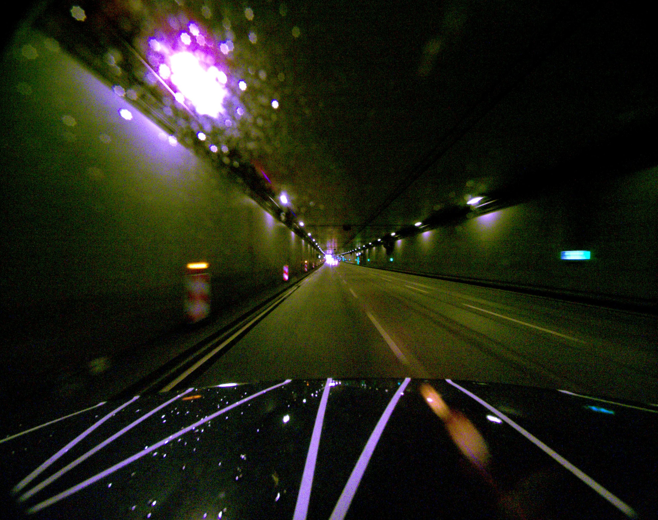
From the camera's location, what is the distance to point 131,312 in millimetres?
3905

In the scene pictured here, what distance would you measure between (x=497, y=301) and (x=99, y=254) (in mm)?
11605

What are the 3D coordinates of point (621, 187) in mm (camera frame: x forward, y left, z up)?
(7242, -9123, 2367)

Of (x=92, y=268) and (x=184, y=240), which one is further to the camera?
(x=184, y=240)

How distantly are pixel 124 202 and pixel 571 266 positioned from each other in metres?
13.5

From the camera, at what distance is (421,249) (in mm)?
23088

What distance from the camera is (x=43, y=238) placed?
107 inches

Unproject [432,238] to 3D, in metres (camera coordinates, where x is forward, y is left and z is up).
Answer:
(20.58, -9.13, 2.17)

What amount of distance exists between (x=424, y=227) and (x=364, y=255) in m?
40.8

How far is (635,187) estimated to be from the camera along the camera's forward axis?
6.89 metres

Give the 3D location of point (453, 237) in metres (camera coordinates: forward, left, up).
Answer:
(17.21, -9.15, 1.84)

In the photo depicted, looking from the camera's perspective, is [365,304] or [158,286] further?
[365,304]

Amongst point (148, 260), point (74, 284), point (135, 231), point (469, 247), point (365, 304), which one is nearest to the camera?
point (74, 284)

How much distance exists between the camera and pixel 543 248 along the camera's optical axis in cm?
988

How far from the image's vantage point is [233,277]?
800cm

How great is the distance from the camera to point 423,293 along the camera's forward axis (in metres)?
11.3

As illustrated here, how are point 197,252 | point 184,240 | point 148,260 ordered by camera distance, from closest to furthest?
point 148,260 → point 184,240 → point 197,252

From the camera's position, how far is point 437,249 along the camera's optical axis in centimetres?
1987

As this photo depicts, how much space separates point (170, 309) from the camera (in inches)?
190

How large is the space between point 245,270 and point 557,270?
12.5 m

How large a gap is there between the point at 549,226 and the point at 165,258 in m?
13.5

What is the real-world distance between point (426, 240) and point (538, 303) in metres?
14.1

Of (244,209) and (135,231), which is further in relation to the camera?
(244,209)
